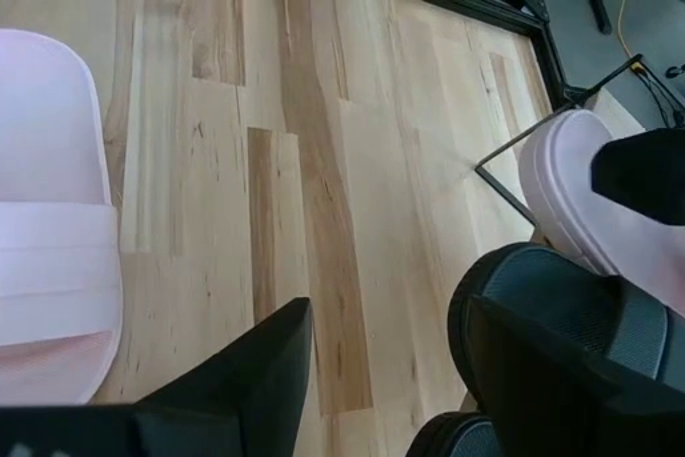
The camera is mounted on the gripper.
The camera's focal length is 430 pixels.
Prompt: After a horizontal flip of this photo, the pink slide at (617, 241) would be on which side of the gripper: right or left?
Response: Left.

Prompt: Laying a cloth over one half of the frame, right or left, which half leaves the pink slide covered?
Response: Right.

